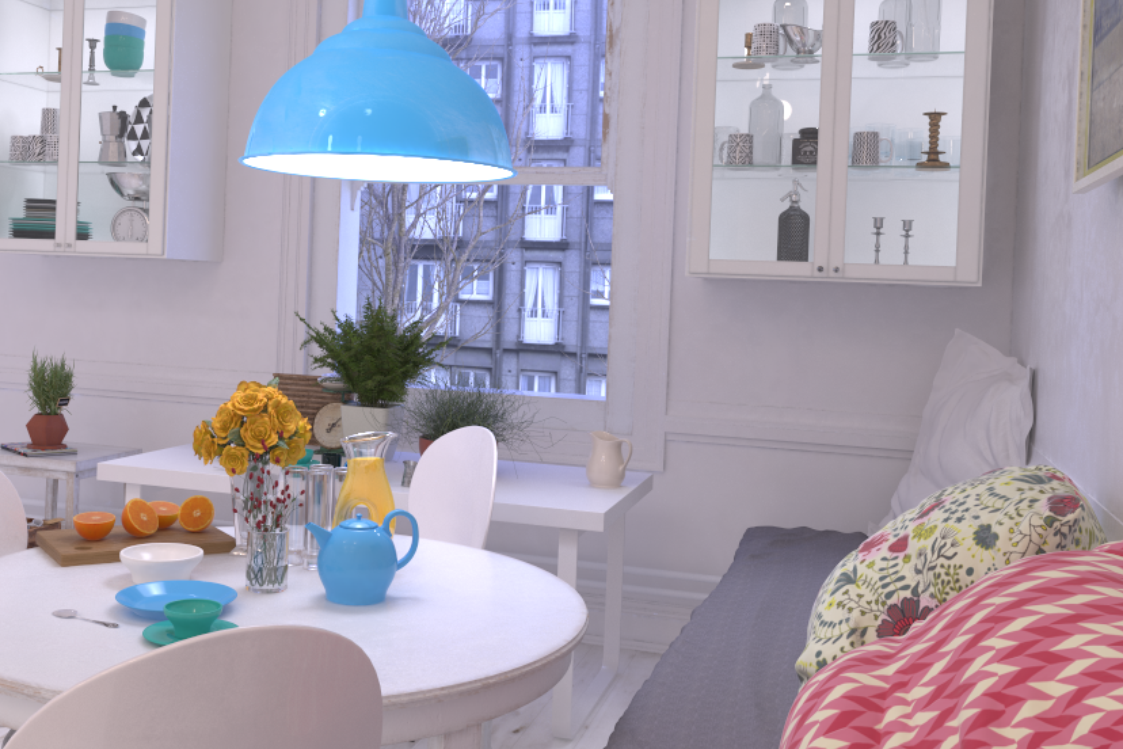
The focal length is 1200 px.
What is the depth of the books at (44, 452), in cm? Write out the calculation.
Edge pixels: (0, 448), (77, 450)
Actual span ≈ 27.3 cm
Apparent span = √((77 - 0)² + (450 - 448)²) = 77 px
Distance = focal length · actual span / apparent span = 1200 · 27.3 / 77 = 425.5 cm
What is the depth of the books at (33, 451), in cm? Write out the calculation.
Edge pixels: (1, 450), (77, 451)
Actual span ≈ 26.9 cm
Apparent span = √((77 - 1)² + (451 - 450)²) = 76 px
Distance = focal length · actual span / apparent span = 1200 · 26.9 / 76 = 424.7 cm
